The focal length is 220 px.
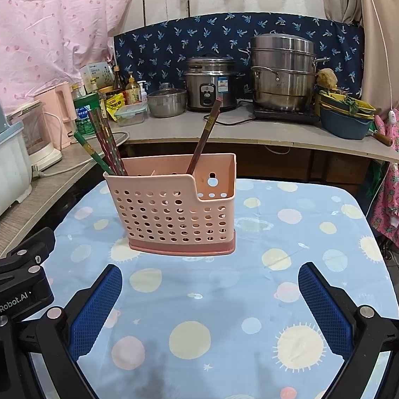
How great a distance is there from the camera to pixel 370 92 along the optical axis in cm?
75.1

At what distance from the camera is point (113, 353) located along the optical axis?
8.41 inches

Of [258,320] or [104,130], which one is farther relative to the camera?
[104,130]

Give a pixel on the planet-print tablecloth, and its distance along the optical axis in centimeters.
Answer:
[209,321], 24.8 centimeters

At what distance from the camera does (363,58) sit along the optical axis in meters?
0.70

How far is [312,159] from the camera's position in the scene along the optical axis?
0.76m

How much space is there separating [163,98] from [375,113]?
3.559ft

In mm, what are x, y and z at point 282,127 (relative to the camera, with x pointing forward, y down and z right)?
(747, -275, 310)

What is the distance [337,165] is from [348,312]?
840 millimetres

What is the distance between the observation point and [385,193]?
2.207 ft

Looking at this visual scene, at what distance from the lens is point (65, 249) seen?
0.37 meters

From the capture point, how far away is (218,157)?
31.2 cm

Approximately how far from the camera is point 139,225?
12.99 inches

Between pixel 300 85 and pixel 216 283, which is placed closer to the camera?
pixel 216 283

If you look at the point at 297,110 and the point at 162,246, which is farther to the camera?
the point at 297,110

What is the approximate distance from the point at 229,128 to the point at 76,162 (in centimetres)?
51.9

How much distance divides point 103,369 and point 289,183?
515 mm

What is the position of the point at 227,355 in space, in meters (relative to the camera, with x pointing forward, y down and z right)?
(0.208, 0.184, 0.031)

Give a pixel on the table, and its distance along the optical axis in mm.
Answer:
(332, 216), 380 mm
